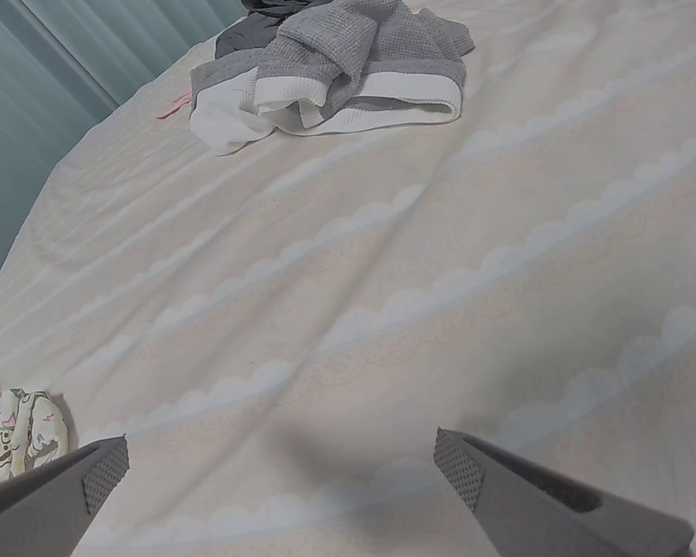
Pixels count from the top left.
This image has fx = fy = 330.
What's the depth of point x=273, y=150 in this frame?

30.5 cm

Could you estimate how far point x=342, y=541 is from the camera?

11.8 cm

For this image, determine the depth of point x=533, y=419.

12.5 cm

Camera distance of point x=293, y=277?

20.8 cm

Is the camera closer to point x=202, y=43 than to point x=526, y=305? Yes or no?

No

For this image, determine the depth of point x=469, y=452.

8.3 cm

Taking depth into account, what's the distance between point x=526, y=305 and point x=469, y=452?

9.3 cm

